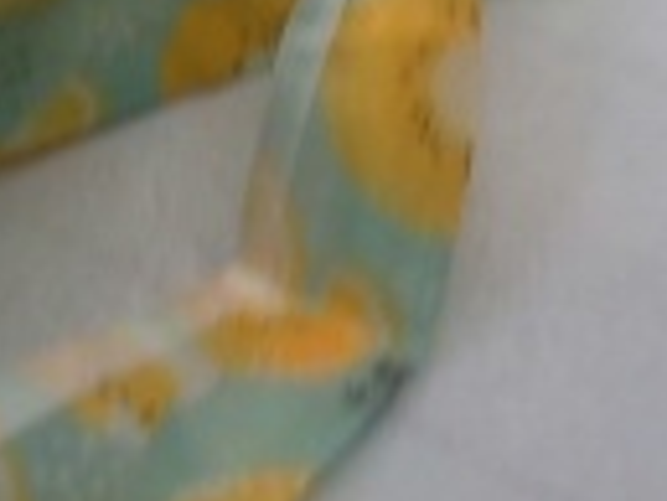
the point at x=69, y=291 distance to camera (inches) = 8.0
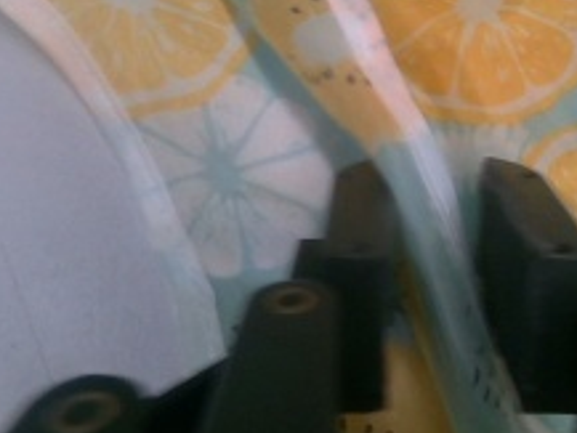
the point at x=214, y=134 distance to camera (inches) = 4.8
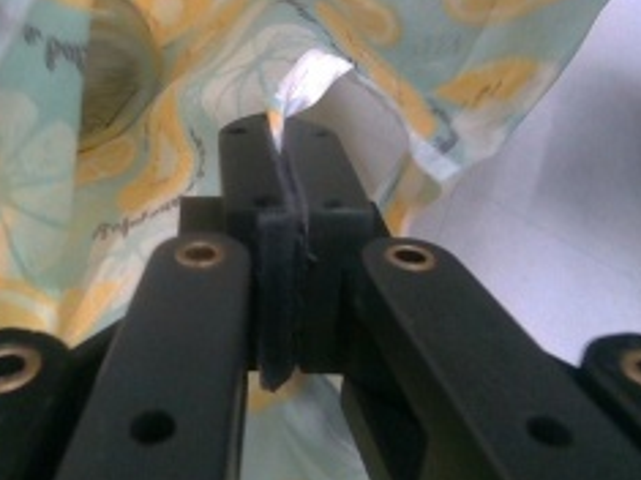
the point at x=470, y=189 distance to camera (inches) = 11.6
